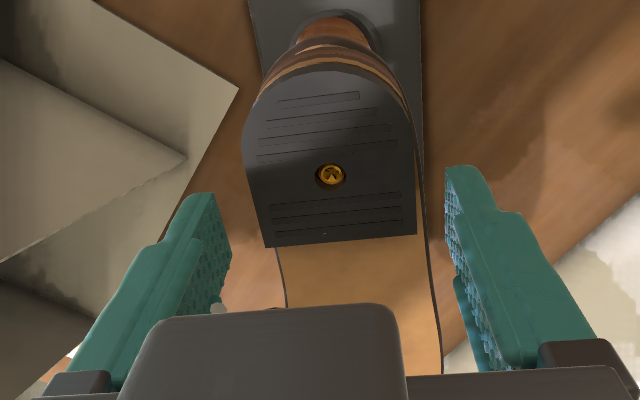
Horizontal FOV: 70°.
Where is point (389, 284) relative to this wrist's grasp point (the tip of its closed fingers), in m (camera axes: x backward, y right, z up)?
(-0.063, 0.030, -0.036)

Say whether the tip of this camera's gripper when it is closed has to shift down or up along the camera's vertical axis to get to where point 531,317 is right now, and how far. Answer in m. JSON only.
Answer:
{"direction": "down", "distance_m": 0.018}

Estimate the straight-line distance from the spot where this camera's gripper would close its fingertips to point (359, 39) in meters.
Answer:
0.099

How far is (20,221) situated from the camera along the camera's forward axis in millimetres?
268

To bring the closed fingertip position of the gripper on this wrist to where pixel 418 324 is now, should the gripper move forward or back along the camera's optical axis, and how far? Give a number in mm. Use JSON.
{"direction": "forward", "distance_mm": 76}

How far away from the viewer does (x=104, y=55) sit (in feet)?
1.201

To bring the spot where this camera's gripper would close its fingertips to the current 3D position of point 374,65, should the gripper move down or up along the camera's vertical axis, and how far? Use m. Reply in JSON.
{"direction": "up", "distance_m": 0.051}

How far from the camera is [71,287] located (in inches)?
19.76

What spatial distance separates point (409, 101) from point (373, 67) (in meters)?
0.222

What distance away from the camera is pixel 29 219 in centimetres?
27.3

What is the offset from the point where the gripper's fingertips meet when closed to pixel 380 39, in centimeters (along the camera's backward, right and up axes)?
(-18.2, 4.1, 12.5)

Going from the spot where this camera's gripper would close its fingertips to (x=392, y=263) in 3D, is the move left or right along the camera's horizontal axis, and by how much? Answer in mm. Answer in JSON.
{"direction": "right", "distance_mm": 30}

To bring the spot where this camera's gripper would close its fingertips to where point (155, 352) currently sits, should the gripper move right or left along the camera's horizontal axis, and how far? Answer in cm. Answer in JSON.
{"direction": "left", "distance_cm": 2.3}

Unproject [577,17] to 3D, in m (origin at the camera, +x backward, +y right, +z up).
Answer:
(-0.340, 0.192, 0.136)

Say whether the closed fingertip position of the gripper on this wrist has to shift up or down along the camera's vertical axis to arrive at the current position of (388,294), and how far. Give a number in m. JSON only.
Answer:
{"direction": "down", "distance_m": 0.042}

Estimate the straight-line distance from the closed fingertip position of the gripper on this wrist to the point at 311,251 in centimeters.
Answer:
5.8

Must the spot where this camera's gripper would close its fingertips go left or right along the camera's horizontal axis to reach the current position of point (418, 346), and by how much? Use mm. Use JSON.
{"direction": "right", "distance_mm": 49}

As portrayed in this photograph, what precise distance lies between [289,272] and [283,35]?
20.1 centimetres

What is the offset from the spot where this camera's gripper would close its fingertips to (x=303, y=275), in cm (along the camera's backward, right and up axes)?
(-6.2, -1.2, -3.2)
